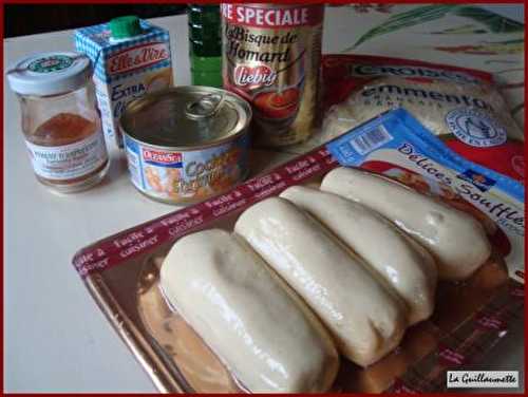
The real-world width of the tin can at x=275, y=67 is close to 7 cm.
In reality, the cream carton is 7 cm wide.
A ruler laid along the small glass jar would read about 9 cm.
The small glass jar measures 5 cm across.
